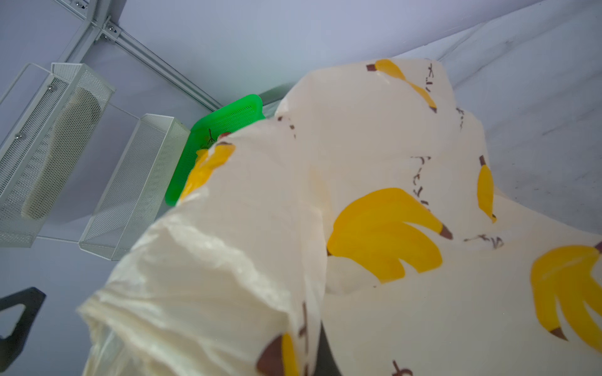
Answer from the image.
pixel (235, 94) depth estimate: 677 mm.
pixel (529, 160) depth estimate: 231 mm.
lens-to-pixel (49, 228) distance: 459 mm.
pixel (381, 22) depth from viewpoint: 371 mm.
